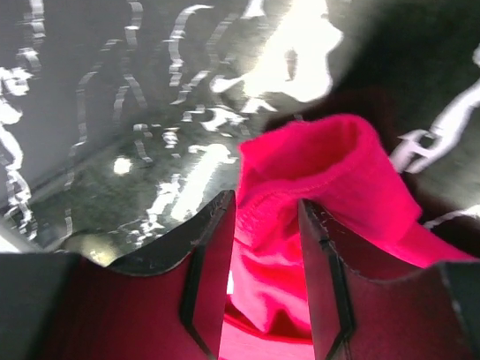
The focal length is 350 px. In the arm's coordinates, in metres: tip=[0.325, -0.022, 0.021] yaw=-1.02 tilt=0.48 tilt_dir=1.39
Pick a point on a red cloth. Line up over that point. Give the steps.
Red cloth: at (328, 161)
Where the gripper would land: (266, 204)
Gap right in the picture ≈ 0.024 m
Gap up in the picture ≈ 0.028 m
Picture right, in the arm's axes = (cos(yaw), sin(yaw)) = (cos(-1.02), sin(-1.02)) = (0.523, -0.852)
Picture up, in the arm's axes = (-sin(yaw), cos(yaw)) = (0.852, 0.523)
Move = gap right × picture right + gap up × picture up = 0.024 × (0.523, -0.852) + 0.028 × (0.852, 0.523) = (0.036, -0.006) m
Goal = tip + move = (0.325, -0.022) + (0.036, -0.006) = (0.361, -0.028) m
Distance to move = √(0.036² + (-0.006)²) = 0.036 m
Already lined up (within 0.02 m)? 0.036 ≥ 0.02, so no
